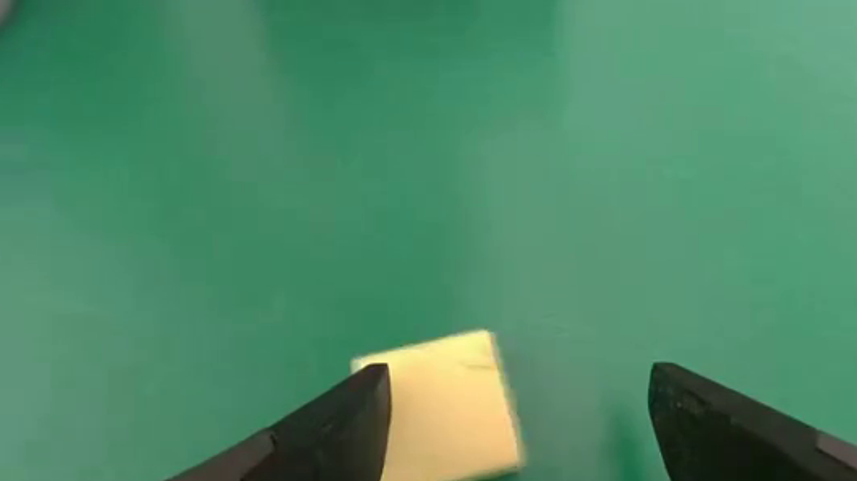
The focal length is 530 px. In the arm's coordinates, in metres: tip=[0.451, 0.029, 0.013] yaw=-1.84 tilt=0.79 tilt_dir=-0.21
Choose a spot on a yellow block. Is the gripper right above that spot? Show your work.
Yellow block: at (431, 412)
Going straight down, the gripper lands at: (516, 400)
Offset right in the picture ≈ -0.018 m
Offset up in the picture ≈ -0.005 m
Picture right, in the arm's axes = (cos(yaw), sin(yaw)) = (cos(-1.84), sin(-1.84)) = (-0.266, -0.964)
Picture up, in the arm's axes = (-sin(yaw), cos(yaw)) = (0.964, -0.266)
Move = offset right × picture right + offset up × picture up = -0.018 × (-0.266, -0.964) + (-0.005) × (0.964, -0.266) = (0.000, 0.019) m
Target = tip + move = (0.451, 0.029) + (0.000, 0.019) = (0.451, 0.048) m
Length of the move = √(0.000² + 0.019²) = 0.019 m
Lined up (within 0.02 m)? 0.019 < 0.02, so yes
